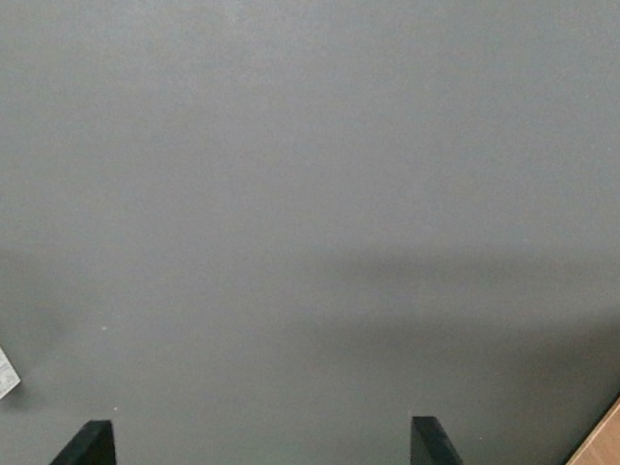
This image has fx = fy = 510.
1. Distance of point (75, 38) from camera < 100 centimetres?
Yes
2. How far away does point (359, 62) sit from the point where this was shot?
About 53.3 centimetres
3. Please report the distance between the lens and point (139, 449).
About 65.3 centimetres
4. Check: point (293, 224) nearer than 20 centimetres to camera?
No
